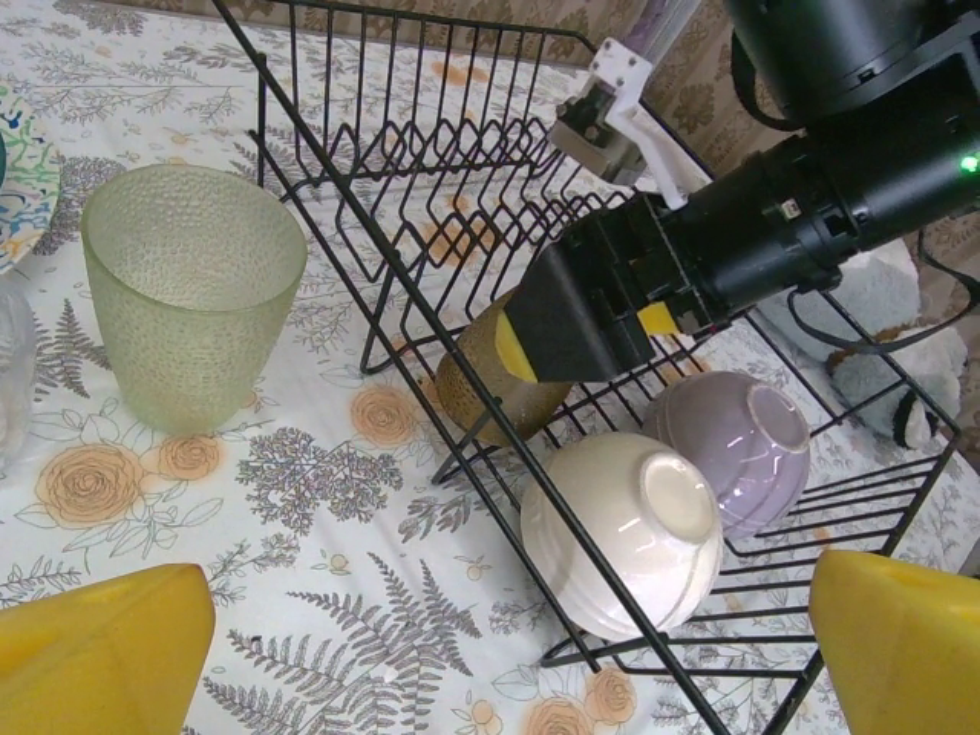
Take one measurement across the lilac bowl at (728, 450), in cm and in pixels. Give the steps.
Actual size ≈ 10.2 cm
Edges: (686, 377), (789, 505)
Apparent size = √((789 − 686)² + (505 − 377)²) = 164 px
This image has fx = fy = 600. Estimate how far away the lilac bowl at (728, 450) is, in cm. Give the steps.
Distance = focal length × actual size ÷ apparent size = 600 × 10.2 ÷ 164 = 37.3 cm
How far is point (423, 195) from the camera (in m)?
0.493
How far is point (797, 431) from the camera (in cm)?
37.2
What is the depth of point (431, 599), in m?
0.305
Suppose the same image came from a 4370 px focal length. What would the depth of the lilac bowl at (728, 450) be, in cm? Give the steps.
Distance = focal length × actual size ÷ apparent size = 4370 × 10.2 ÷ 164 = 271.8 cm
